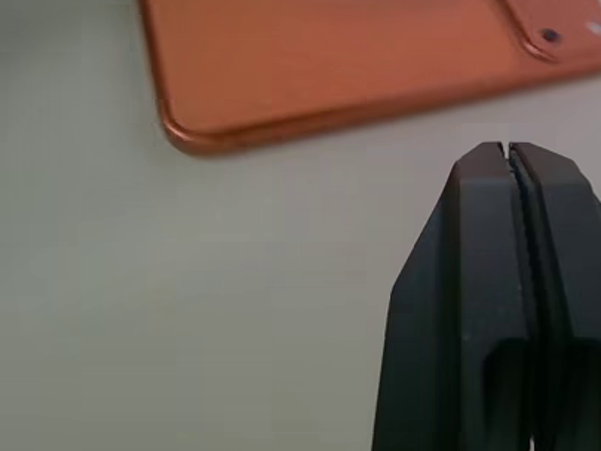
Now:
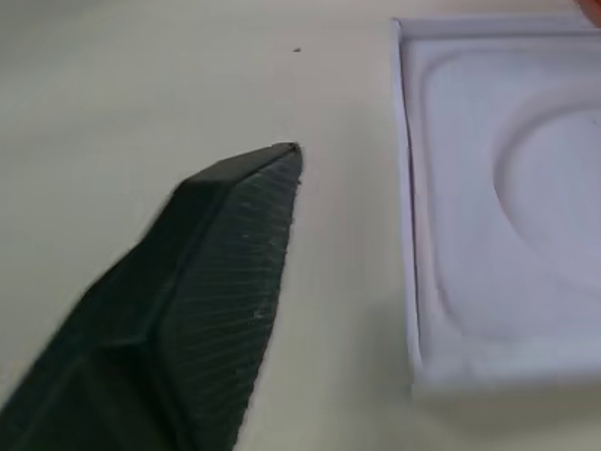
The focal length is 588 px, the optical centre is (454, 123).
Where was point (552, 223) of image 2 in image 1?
out of view
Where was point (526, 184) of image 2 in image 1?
out of view
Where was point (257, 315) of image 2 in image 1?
on the gripper
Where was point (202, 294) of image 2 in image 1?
on the gripper
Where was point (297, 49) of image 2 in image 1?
out of view
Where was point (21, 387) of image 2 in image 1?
on the gripper
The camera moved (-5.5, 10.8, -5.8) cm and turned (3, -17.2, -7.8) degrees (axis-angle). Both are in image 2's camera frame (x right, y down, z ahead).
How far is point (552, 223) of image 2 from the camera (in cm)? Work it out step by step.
In image 1: out of view, so can't triangulate
Depth ≈ 13.6 cm
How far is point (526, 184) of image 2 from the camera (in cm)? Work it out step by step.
In image 1: out of view, so can't triangulate
Depth ≈ 14.1 cm
